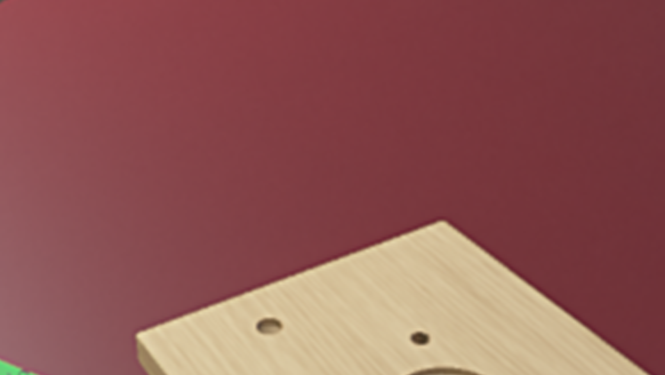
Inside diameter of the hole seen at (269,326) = 1.0 centimetres
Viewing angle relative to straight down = 58 deg
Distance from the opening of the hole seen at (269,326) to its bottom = 0.4 centimetres
